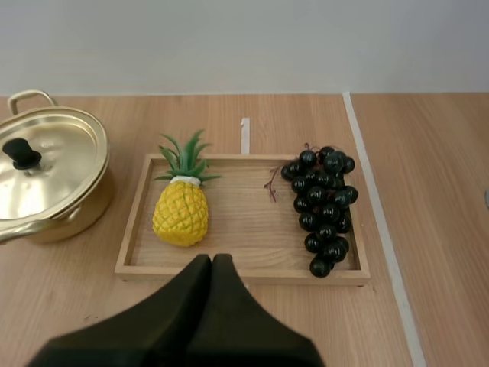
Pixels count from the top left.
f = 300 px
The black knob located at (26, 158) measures 2.3 centimetres across.
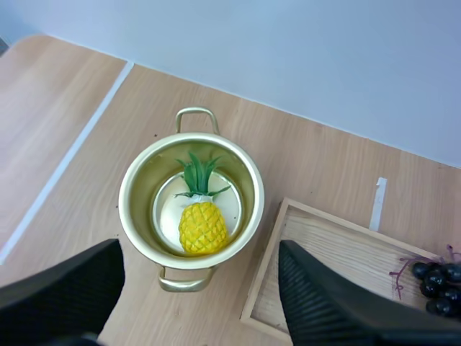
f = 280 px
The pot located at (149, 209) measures 16.5 centimetres across.
